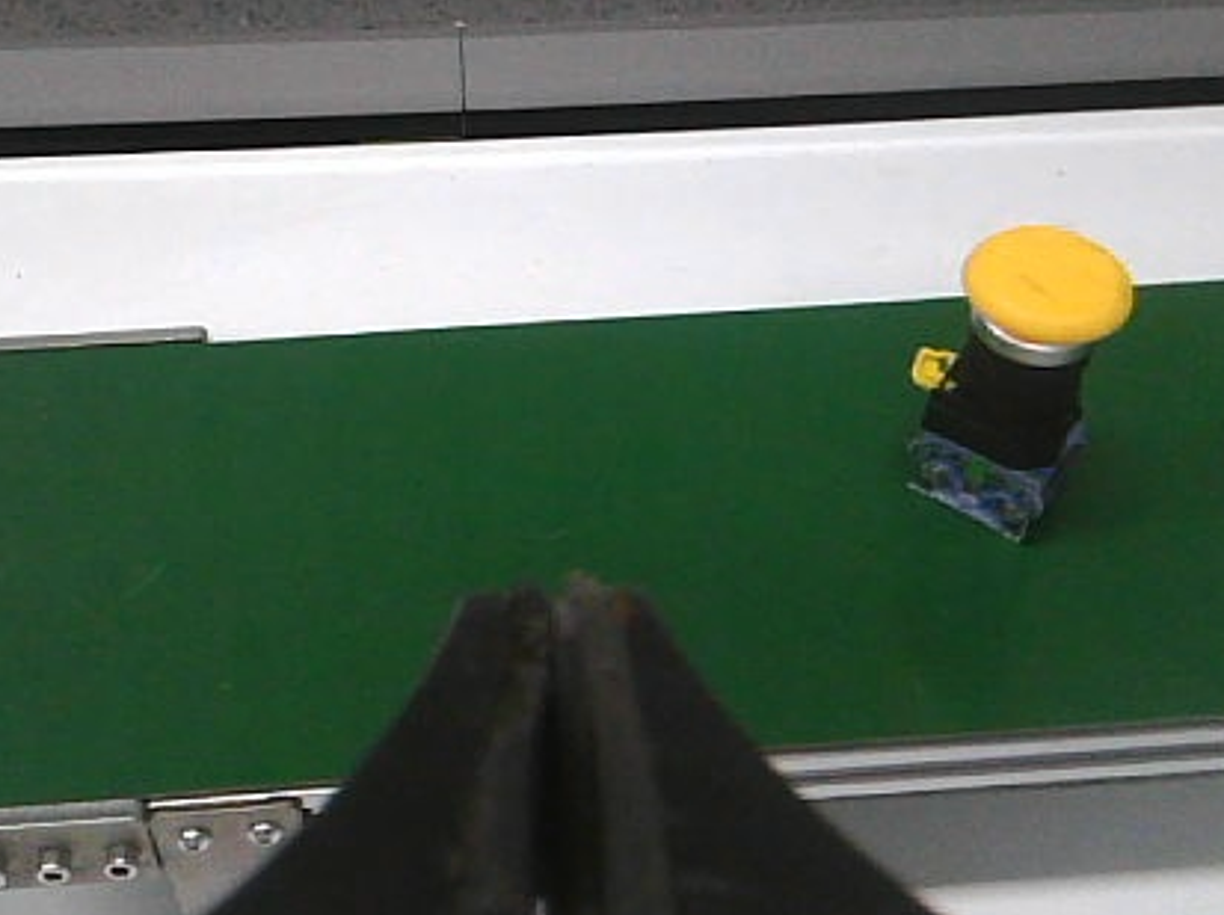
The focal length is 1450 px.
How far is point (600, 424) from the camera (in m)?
0.404
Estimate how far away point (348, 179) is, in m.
0.598
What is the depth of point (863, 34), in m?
0.600
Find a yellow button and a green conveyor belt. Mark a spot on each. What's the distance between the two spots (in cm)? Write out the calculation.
Yellow button: pixel (1041, 285), depth ~ 34.1 cm
Green conveyor belt: pixel (179, 567), depth ~ 36.9 cm
Gap across the image ~ 22.0 cm
Depth gap = 36.9 - 34.1 = 2.8 cm
Total distance = sqrt(gap across the image**2 + depth gap**2) = sqrt(22.0**2 + 2.8**2) = 22.2 cm
